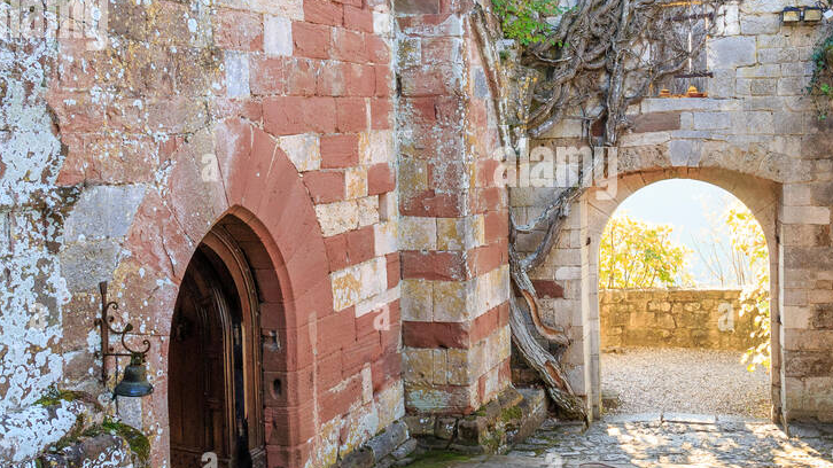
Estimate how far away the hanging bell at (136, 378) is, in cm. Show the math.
Endpoints: (133, 353), (133, 398)
Real span ≈ 18.4 cm
Span in pixels = 398 - 353 = 45 px
Focal length ≈ 980 px
Depth = focal length × real span / span in pixels = 980 × 18.4 / 45 = 400.7 cm
